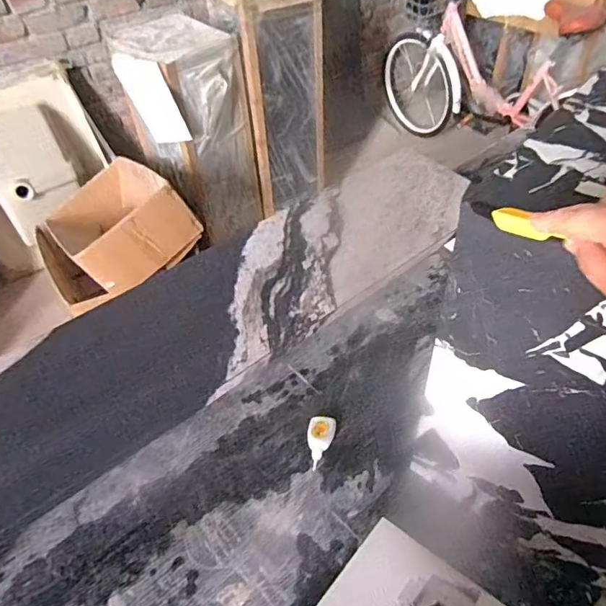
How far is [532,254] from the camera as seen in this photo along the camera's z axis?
1.269 feet

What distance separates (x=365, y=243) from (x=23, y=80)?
166.4 centimetres

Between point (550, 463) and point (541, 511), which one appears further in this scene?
point (541, 511)

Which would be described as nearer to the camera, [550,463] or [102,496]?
[550,463]

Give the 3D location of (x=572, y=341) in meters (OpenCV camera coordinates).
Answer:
(0.235, 0.034, 0.407)

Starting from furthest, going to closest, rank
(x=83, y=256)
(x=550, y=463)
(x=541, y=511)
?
(x=83, y=256)
(x=541, y=511)
(x=550, y=463)

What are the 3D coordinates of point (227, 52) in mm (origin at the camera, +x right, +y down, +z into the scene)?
(-243, -837, 1784)

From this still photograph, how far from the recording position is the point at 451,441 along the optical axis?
624mm

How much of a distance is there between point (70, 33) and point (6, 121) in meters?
0.391

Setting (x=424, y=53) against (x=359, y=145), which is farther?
(x=359, y=145)

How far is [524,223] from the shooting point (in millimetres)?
373

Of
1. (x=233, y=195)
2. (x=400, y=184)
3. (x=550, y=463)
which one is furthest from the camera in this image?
(x=233, y=195)

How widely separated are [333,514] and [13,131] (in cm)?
183.7

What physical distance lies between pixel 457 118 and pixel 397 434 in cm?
215.8

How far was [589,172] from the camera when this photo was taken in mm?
419

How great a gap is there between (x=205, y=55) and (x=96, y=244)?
72.2 cm

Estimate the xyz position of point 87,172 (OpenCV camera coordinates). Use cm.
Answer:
(-82.0, -49.2, 205.5)

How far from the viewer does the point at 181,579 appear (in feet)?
2.198

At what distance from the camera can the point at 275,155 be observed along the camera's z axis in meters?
2.052

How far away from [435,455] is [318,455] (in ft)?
0.617

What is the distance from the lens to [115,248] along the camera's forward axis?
5.304 ft

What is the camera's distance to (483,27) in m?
2.350

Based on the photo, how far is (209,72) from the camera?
1.732 m
